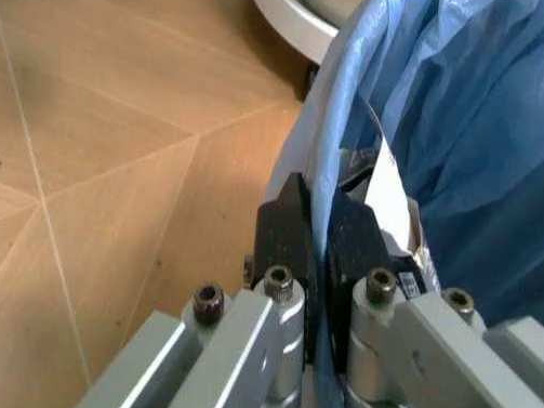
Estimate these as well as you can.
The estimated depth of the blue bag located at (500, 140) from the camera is 193 millimeters.
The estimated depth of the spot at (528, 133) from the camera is 183 millimeters.
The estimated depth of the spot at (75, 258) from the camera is 397 millimeters.
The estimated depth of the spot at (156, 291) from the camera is 399 millimeters.
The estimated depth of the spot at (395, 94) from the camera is 167 millimeters.
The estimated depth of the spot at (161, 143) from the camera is 482 millimeters.
